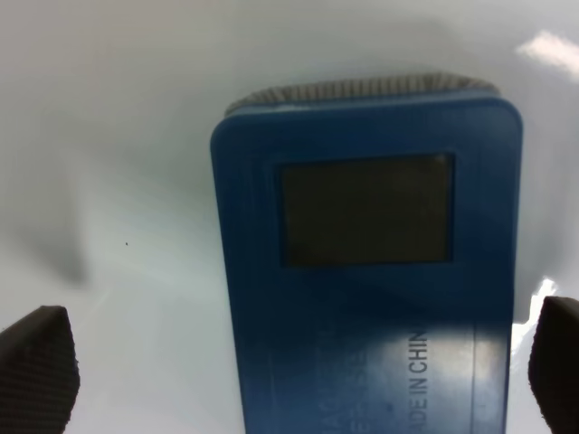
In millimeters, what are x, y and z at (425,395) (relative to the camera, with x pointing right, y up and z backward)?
(28, -35, -111)

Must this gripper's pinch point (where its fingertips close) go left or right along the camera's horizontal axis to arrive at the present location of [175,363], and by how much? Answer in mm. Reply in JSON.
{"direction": "left", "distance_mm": 34}

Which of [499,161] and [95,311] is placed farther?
[95,311]

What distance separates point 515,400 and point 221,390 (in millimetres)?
74

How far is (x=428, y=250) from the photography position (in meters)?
0.101

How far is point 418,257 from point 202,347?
65 mm

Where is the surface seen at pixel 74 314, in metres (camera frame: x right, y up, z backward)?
(-0.055, -0.024, -0.141)

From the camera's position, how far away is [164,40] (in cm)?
12.0

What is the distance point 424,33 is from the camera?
0.114 m

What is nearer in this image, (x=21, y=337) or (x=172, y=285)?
(x=21, y=337)

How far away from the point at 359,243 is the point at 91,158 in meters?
0.068

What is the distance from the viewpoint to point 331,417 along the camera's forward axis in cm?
11.4

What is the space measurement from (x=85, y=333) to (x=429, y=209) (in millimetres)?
94

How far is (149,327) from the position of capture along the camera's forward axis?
0.140 m

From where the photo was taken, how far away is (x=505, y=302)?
10.3cm

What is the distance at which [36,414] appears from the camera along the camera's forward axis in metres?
0.098

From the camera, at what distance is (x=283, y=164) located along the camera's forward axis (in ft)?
0.325

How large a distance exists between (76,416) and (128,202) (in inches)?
2.47

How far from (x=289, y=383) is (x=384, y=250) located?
0.114 feet

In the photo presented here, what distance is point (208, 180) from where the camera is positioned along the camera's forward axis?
0.420ft

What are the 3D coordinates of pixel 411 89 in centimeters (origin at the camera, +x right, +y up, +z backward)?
(2.6, 2.7, -11.3)

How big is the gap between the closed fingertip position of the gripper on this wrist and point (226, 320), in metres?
0.027

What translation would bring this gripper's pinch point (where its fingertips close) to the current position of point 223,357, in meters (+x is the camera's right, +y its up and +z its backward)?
(-0.021, -0.005, -0.021)
